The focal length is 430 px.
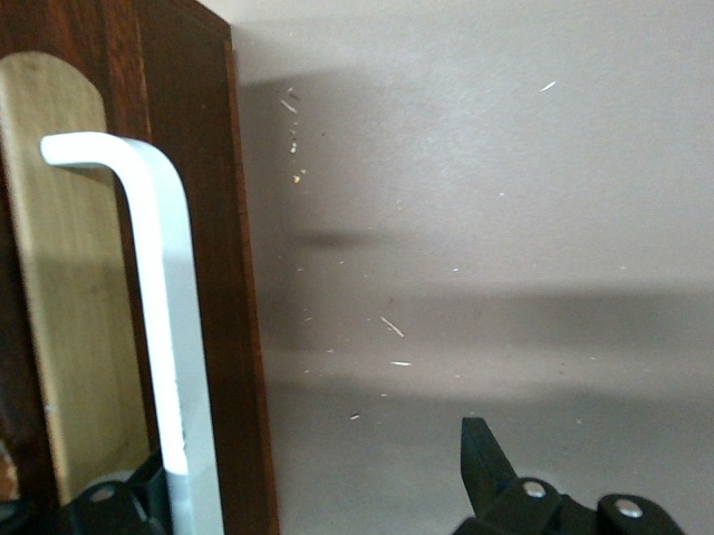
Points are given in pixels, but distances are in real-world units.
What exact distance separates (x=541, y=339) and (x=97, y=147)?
0.707ft

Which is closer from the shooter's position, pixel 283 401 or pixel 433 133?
pixel 433 133

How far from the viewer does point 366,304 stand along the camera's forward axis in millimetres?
257

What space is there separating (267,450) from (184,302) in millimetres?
203

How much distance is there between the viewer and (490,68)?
0.714 feet

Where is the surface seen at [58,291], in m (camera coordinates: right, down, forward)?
(-0.086, 0.005, 0.122)

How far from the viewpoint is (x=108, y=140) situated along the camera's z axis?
0.116m

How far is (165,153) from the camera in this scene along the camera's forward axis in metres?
0.193

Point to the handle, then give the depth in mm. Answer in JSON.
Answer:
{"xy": [167, 336], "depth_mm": 114}

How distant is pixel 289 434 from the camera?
288 millimetres

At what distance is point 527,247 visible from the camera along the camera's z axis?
0.226 metres

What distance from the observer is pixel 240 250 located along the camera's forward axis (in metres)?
0.261

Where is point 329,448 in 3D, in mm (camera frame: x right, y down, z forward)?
(-20, 115, 280)

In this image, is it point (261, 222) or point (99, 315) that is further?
point (261, 222)

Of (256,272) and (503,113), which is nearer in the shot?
(503,113)

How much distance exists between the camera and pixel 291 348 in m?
0.276

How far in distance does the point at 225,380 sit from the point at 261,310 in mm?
54

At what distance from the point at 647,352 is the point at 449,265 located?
0.356 ft
